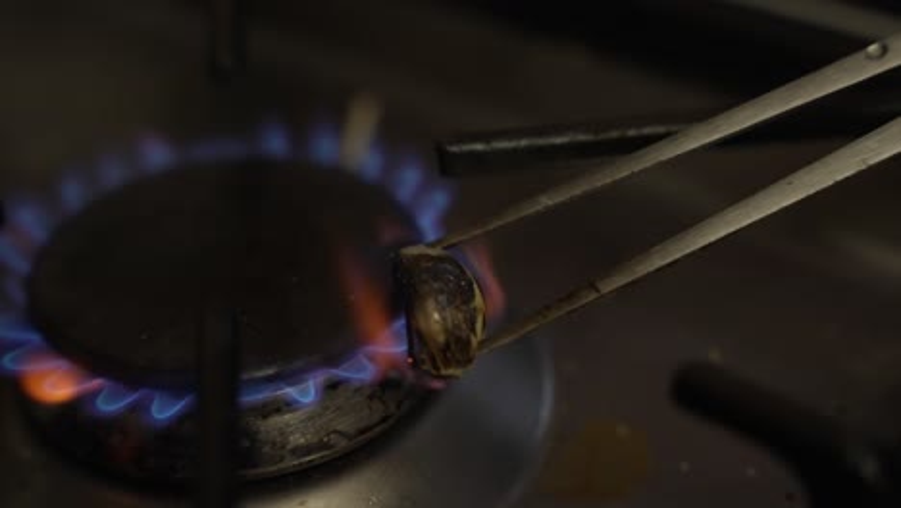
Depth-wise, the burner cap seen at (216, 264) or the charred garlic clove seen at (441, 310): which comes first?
The charred garlic clove.
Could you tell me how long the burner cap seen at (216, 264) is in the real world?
Maybe 82mm.
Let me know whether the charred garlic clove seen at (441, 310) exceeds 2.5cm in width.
No.
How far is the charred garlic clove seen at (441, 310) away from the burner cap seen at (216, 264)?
About 80mm.
